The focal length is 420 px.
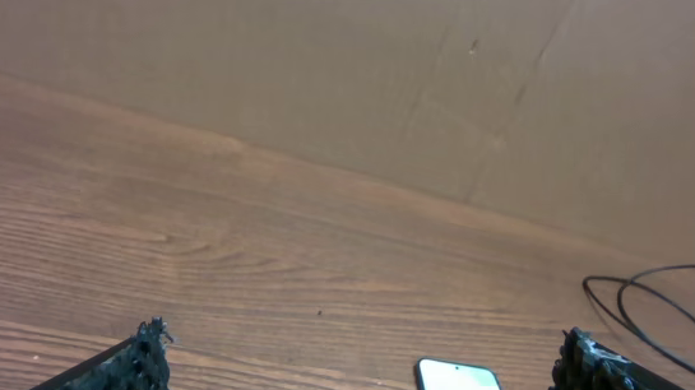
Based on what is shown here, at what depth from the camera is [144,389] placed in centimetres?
8.8

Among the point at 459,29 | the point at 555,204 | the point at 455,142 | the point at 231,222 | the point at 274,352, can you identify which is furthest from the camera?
the point at 555,204

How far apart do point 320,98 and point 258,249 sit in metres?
0.265

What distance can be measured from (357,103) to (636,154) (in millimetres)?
470

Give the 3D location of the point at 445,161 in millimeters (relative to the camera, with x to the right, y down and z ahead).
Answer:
(155, -53, 648)

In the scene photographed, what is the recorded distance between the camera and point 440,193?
674 mm

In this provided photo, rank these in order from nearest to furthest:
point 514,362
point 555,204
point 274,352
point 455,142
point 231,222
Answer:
point 274,352, point 514,362, point 231,222, point 455,142, point 555,204

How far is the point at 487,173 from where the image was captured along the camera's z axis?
2.172ft

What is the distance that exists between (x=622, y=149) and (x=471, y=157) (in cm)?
25.4

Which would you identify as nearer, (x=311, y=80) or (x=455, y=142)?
(x=311, y=80)

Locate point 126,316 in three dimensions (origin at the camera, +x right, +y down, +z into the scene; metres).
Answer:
(-0.161, 0.089, 0.306)

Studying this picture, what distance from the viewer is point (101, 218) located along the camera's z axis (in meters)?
0.386

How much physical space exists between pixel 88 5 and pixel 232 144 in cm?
23.6

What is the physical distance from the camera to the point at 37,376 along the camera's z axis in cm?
25.2

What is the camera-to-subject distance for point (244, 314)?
1.119 feet

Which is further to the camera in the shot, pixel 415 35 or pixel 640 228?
pixel 640 228

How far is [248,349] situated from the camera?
31.3cm

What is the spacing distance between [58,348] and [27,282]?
0.219ft

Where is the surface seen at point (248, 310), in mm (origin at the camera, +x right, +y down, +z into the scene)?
(-83, 96, 346)

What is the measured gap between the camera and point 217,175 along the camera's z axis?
1.681 ft

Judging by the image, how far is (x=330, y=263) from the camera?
435 mm

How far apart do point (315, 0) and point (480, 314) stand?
0.430m

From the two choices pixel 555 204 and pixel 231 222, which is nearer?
pixel 231 222
